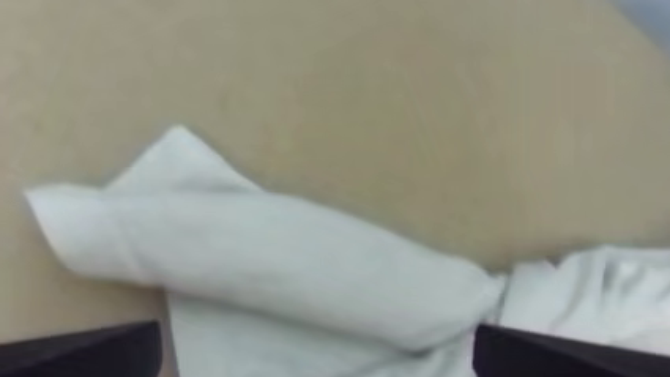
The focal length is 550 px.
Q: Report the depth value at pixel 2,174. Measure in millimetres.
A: 181 mm
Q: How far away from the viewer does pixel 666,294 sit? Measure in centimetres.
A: 28 cm
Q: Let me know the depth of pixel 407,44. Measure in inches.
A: 12 in
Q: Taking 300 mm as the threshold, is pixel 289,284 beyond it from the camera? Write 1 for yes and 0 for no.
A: 0
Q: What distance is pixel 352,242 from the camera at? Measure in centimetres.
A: 21 cm
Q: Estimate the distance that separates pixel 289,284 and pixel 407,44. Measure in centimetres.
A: 16 cm
